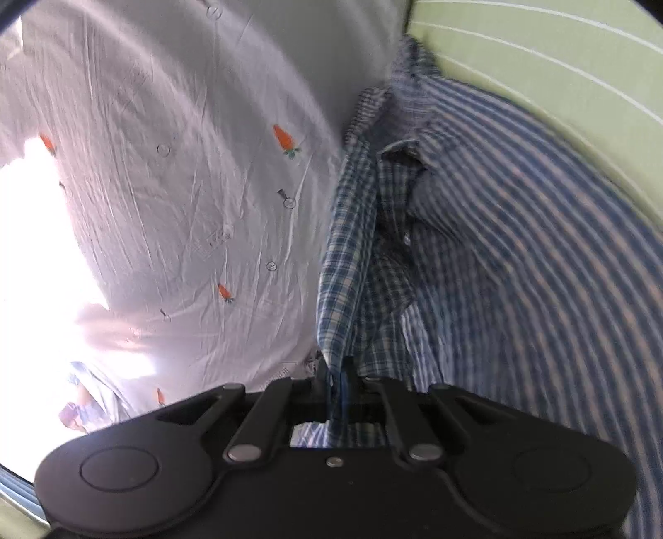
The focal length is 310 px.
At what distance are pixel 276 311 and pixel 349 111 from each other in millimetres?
543

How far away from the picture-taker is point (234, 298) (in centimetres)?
78.3

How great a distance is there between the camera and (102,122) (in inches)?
15.49

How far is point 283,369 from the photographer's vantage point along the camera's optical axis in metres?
0.899

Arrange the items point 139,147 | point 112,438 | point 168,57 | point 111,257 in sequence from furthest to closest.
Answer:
point 111,257 > point 139,147 > point 168,57 > point 112,438

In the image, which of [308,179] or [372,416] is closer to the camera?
[372,416]

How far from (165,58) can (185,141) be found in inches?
6.60

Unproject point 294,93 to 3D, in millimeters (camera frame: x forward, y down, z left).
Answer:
(414, -304, 67)

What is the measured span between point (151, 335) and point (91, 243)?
0.305 m

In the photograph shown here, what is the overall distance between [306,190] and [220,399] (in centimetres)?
53.3

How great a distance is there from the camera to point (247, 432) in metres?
0.061

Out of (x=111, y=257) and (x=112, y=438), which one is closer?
(x=112, y=438)

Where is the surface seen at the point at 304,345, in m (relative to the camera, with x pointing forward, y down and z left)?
(0.890, 0.168, 0.096)

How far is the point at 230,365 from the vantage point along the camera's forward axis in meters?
0.865

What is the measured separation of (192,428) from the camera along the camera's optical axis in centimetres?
6.0

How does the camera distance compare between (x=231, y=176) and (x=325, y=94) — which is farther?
(x=231, y=176)

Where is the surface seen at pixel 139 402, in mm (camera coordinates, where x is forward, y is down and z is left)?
(759, 348, 601)

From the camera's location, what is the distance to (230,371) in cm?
86.2

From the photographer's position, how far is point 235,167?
0.521 m

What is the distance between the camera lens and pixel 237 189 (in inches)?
22.00

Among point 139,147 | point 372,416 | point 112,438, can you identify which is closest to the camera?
point 112,438

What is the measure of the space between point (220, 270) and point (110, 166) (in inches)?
14.51

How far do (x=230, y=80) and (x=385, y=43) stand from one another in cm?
24.4
